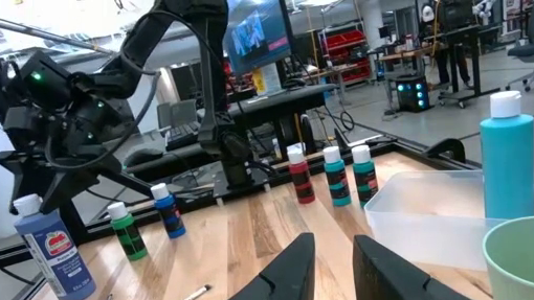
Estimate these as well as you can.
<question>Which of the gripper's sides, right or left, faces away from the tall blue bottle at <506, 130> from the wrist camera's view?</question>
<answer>left</answer>
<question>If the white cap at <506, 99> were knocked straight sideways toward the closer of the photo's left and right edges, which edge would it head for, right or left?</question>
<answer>right</answer>
